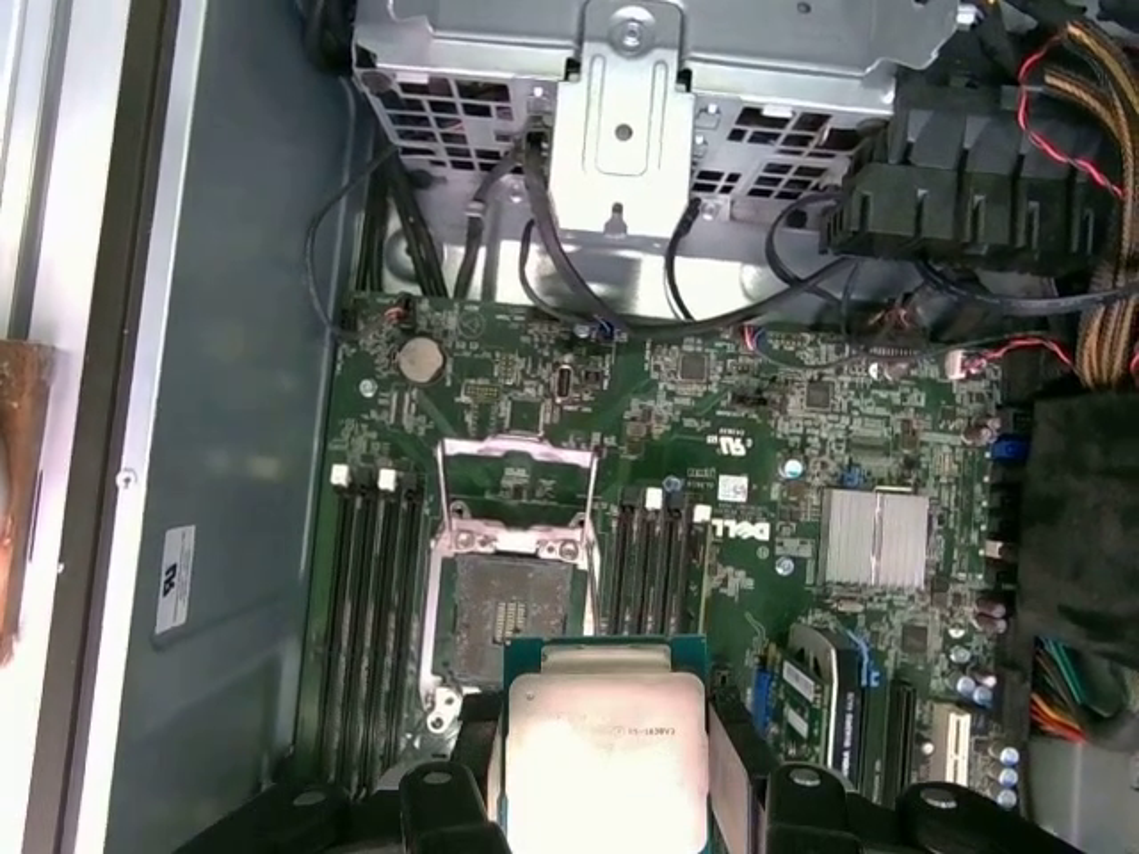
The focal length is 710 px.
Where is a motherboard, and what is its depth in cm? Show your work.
Location: (536, 475)
Edge pixels: (316, 543), (983, 557)
Size in pixels = sqrt((983 - 316)^2 + (557 - 543)^2) = 667 px
Physical size ≈ 30.1 cm
Depth = focal length * physical size / size in pixels = 710 * 30.1 / 667 = 32.0 cm
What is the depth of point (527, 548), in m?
0.311
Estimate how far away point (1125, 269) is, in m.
0.247
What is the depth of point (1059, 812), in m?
0.298
